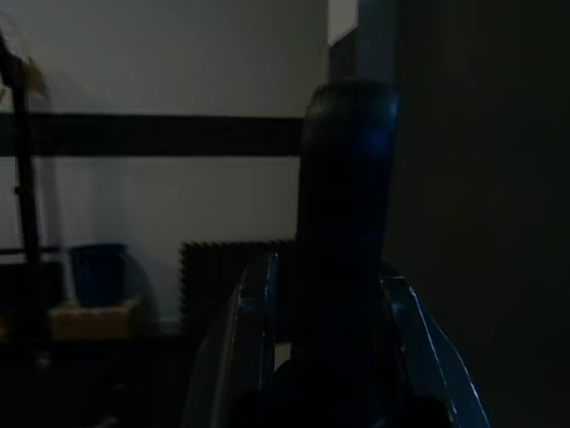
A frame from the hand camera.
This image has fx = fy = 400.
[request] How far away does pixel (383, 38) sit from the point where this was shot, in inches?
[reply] 26.0 in or so.
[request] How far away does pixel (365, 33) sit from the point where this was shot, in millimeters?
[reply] 655 mm, roughly.
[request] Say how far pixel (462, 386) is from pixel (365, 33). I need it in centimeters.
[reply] Straight line: 68.1 cm.
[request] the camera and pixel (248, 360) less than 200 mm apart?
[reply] Yep.
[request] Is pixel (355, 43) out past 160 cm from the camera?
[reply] Nope.
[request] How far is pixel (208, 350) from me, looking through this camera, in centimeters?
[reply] 7.2 cm from the camera.
